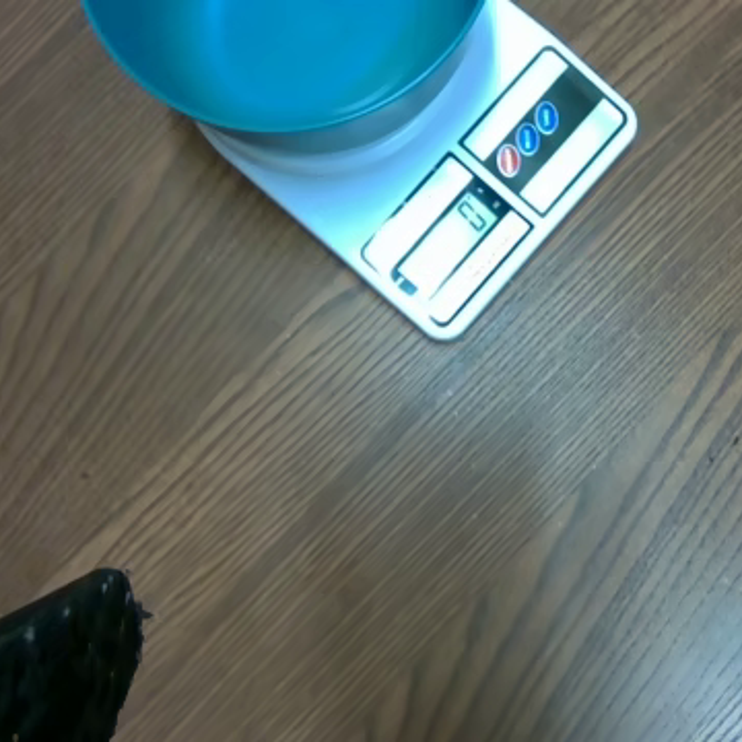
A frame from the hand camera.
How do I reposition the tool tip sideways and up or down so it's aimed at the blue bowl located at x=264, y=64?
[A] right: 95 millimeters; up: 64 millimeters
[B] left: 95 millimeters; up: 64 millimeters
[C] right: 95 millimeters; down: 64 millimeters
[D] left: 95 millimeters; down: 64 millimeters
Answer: [B]
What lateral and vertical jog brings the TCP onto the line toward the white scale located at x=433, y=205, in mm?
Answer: left: 15 millimeters; up: 2 millimeters
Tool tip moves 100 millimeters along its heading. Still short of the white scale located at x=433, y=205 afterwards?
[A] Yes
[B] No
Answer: [A]
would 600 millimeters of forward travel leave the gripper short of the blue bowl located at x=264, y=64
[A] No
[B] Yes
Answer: [A]
